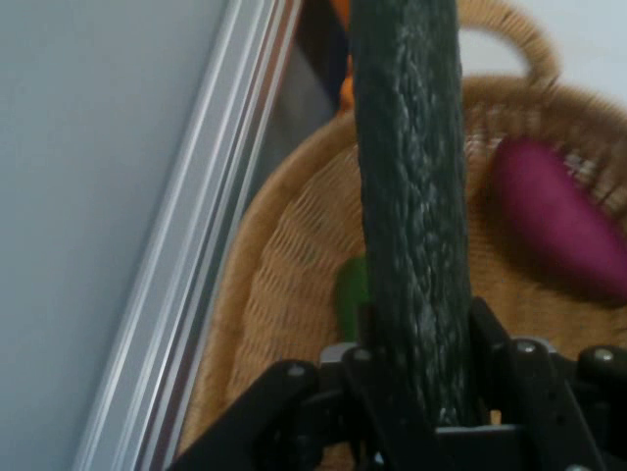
Query: Depth estimate for pixel 201,267, please. Tell me briefly.
Result: Estimated at 443mm.
Query: Depth estimate for pixel 168,215, please. Tell me briefly.
Result: Estimated at 466mm.
Query: Depth estimate for pixel 295,337, please. Tell me briefly.
Result: Estimated at 367mm.
